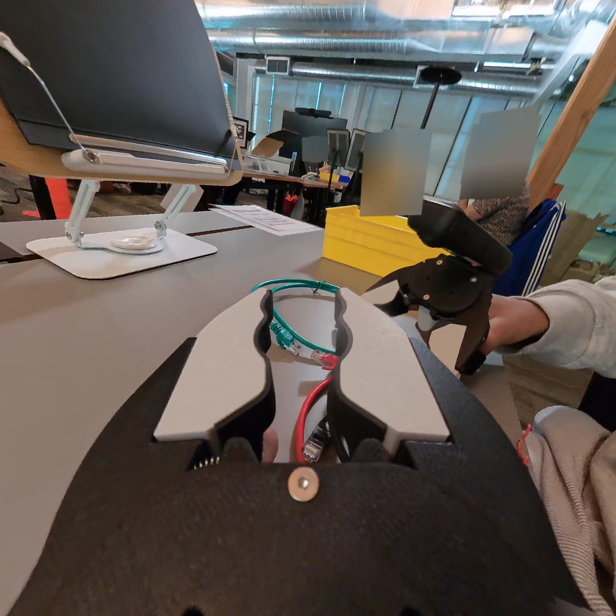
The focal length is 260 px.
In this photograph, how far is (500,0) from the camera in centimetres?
316.3

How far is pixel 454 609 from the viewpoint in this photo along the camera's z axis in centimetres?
3.7

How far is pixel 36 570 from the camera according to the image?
0.043m

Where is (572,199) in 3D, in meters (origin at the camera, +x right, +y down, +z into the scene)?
(4.754, -1.960, 4.650)

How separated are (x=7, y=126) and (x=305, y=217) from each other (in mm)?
4425

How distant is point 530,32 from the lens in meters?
3.529

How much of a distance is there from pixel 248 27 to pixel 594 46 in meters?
5.086

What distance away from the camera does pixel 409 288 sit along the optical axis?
27.3cm

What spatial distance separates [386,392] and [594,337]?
1.155 ft

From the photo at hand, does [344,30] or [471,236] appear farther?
[344,30]

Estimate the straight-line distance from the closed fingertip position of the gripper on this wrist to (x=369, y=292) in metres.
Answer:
0.179

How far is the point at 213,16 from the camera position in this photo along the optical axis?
4.654 meters

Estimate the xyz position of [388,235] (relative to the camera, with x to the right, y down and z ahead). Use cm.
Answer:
(15.4, -13.8, 49.6)

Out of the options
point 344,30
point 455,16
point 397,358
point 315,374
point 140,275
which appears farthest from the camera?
point 344,30

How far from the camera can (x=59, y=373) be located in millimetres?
199

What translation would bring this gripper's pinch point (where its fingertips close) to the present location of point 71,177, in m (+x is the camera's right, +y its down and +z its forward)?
(-0.239, -0.123, 0.118)

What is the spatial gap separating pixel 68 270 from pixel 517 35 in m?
5.916

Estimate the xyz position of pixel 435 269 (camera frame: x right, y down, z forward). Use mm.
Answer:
(130, -39, 265)

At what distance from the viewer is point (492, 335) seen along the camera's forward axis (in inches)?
10.03

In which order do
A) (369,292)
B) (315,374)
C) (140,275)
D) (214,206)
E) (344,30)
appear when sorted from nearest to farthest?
(315,374) → (369,292) → (140,275) → (214,206) → (344,30)

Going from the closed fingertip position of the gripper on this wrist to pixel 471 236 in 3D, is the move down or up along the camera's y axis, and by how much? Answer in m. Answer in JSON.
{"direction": "up", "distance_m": 0.046}

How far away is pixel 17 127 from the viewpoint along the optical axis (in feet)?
0.736

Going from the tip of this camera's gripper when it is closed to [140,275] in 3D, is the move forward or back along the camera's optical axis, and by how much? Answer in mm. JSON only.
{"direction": "forward", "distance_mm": 211}

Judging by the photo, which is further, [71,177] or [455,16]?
[455,16]

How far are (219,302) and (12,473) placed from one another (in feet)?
0.722

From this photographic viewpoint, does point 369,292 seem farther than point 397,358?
Yes

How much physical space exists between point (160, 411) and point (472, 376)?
0.327 meters
